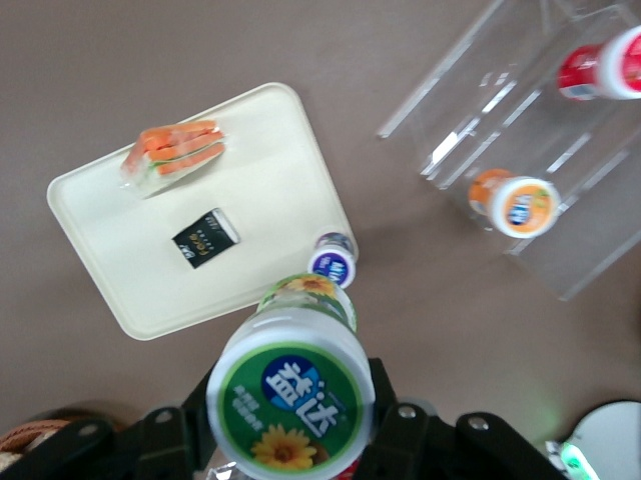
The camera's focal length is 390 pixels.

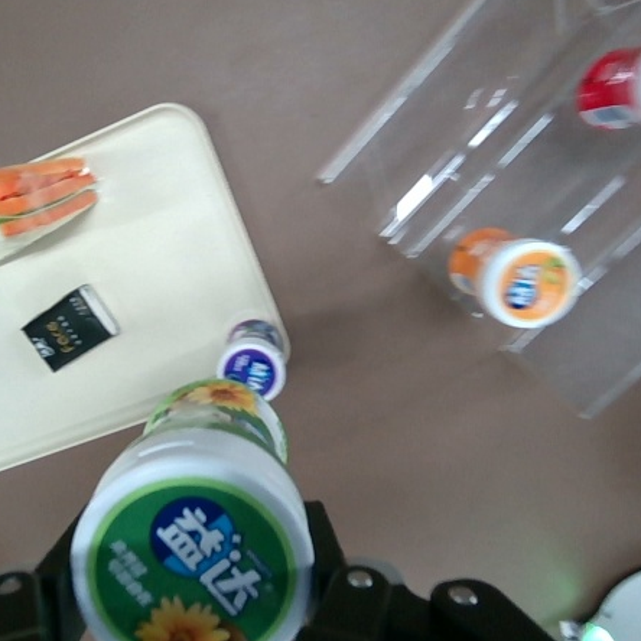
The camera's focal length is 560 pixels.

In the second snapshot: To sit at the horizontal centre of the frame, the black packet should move right.
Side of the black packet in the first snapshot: left.
